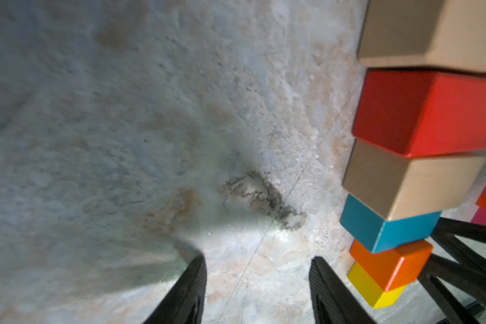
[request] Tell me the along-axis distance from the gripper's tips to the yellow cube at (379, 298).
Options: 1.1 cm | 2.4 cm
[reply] 1.1 cm
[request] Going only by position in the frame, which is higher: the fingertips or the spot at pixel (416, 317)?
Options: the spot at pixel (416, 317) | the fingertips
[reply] the fingertips
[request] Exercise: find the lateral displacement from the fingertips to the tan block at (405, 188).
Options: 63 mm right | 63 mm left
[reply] 63 mm right
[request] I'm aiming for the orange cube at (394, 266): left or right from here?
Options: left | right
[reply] right
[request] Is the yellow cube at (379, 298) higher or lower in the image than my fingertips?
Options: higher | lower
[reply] lower
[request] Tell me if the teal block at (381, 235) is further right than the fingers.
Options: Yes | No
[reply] Yes
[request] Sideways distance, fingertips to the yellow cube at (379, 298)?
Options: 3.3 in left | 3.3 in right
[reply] 3.3 in right
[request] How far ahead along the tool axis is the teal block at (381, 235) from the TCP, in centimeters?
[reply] 0.8 cm
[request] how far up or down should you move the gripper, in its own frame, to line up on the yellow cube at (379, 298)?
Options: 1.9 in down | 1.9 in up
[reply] 1.9 in down
